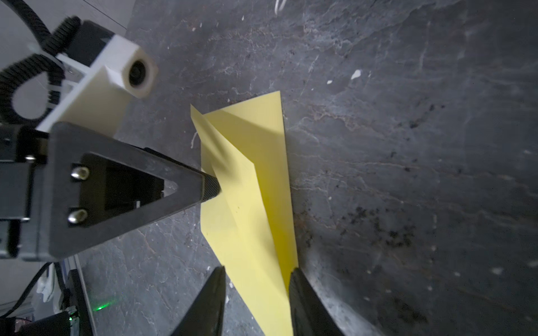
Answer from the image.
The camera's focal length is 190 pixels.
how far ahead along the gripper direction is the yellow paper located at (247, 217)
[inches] Roughly 2.0 in ahead of the tips.
